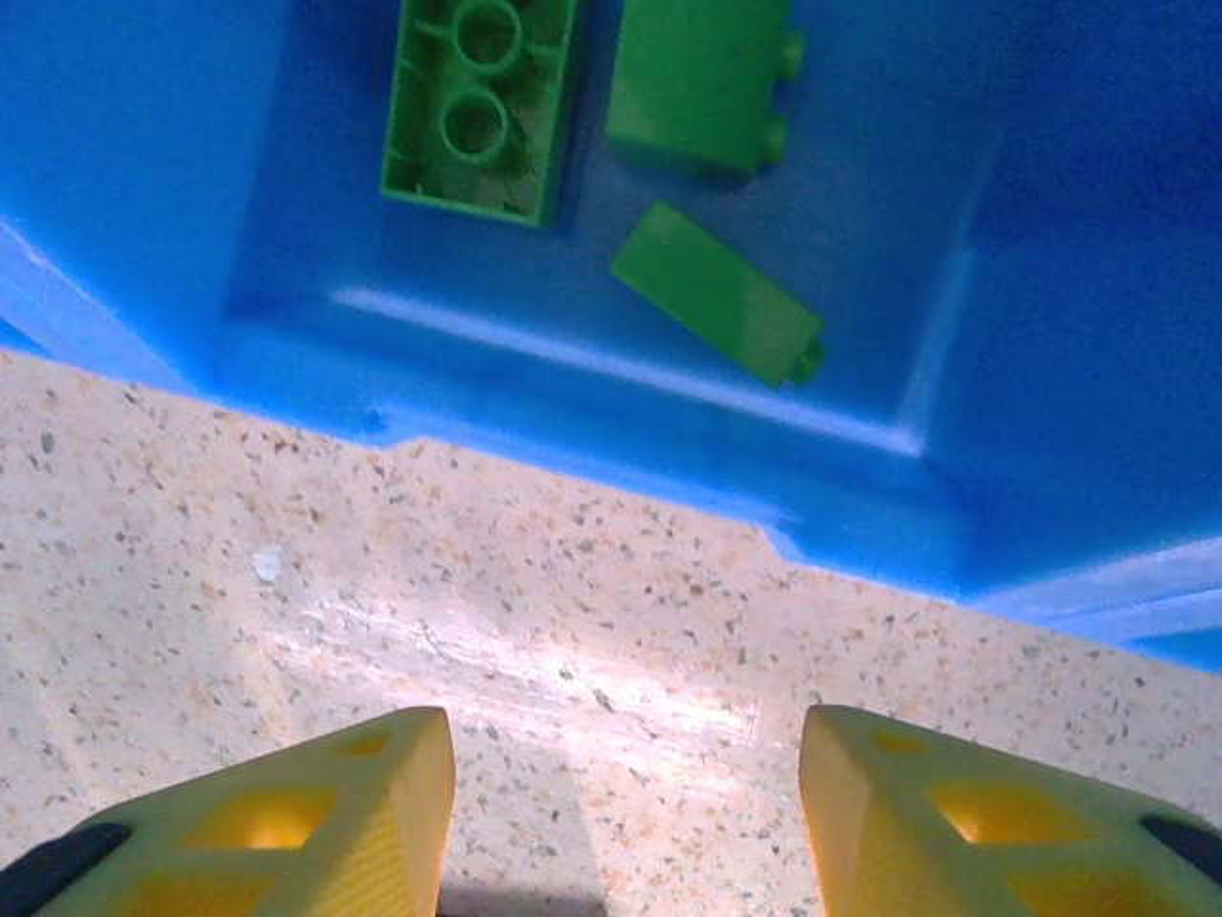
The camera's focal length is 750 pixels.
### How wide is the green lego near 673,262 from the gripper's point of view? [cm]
I'd put it at 1.6 cm.

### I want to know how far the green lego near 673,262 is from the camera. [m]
Close to 0.142 m.

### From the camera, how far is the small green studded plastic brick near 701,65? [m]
Approximately 0.132 m.

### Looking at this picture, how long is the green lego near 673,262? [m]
I'd guess 0.044 m.

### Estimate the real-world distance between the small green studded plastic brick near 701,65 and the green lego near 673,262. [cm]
3.4 cm or so.

